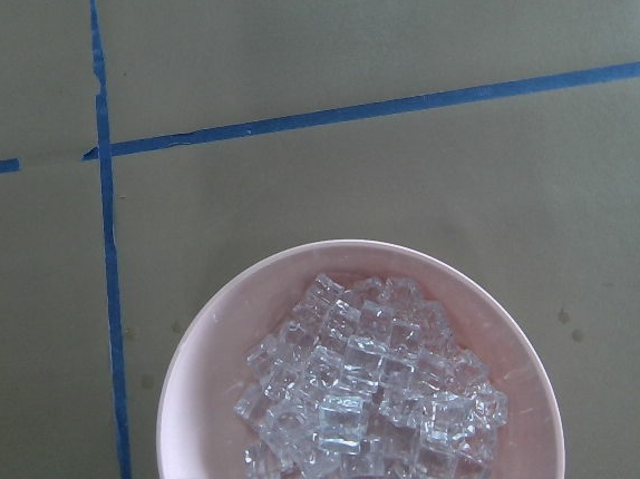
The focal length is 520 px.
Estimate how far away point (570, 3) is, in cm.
35.7
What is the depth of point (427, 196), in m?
0.359
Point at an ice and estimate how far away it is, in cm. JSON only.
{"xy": [341, 418], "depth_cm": 30.6}
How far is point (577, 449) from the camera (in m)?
0.332
